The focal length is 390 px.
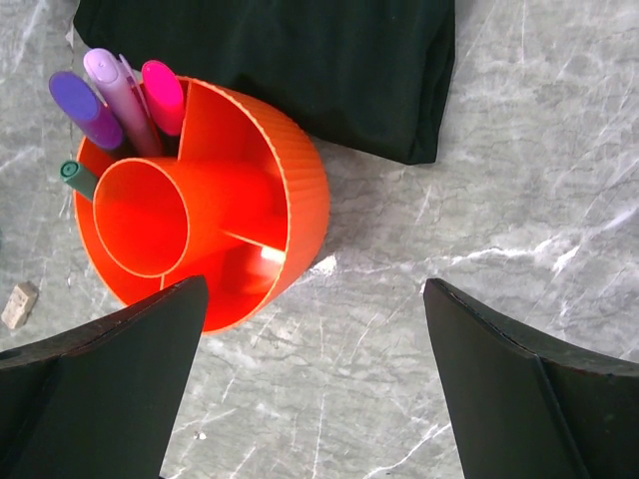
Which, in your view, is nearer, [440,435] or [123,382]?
[123,382]

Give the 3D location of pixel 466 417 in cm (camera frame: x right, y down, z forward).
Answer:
(3.7, 4.8, 10.4)

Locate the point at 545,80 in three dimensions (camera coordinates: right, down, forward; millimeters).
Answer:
(133, -95, 236)

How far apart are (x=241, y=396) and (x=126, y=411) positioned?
0.284m

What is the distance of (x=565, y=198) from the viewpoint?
0.244 m

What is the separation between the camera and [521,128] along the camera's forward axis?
0.245 meters

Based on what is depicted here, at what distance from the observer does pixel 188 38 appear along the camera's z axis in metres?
0.275

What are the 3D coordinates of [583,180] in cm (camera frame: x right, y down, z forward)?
(15.8, -3.5, 23.9)

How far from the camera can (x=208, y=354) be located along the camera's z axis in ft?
1.172

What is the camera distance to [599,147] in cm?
23.3

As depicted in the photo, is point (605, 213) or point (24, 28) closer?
point (605, 213)

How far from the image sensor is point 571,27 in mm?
227

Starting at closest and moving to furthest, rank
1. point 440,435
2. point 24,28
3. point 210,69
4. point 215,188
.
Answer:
point 215,188 < point 210,69 < point 440,435 < point 24,28

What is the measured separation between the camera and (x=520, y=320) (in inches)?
10.49

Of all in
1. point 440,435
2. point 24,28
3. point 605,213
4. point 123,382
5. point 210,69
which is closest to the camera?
point 123,382

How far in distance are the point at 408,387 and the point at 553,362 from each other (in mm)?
251

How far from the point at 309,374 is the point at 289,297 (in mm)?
68

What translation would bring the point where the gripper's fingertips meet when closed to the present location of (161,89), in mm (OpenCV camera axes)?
(-75, -91, 41)

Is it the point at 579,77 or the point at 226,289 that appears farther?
the point at 226,289

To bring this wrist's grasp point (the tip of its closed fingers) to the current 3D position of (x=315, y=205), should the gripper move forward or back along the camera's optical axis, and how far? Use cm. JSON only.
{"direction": "forward", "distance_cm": 8.4}

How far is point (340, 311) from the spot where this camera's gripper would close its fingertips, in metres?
0.164

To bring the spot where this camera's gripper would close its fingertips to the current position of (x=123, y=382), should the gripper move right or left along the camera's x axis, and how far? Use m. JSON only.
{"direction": "left", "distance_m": 0.042}

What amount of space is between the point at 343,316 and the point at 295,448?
138mm

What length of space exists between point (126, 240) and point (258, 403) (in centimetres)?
20.3

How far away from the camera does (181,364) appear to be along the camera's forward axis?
12.5 centimetres

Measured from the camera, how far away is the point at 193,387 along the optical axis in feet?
1.216

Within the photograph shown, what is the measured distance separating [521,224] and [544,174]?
34 millimetres
